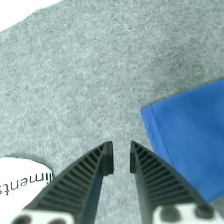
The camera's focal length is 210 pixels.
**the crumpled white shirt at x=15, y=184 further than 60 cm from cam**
no

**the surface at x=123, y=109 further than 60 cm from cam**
no

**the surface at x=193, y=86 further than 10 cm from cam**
yes

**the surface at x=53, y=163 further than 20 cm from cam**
yes

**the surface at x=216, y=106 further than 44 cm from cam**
no

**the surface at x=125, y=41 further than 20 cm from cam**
yes

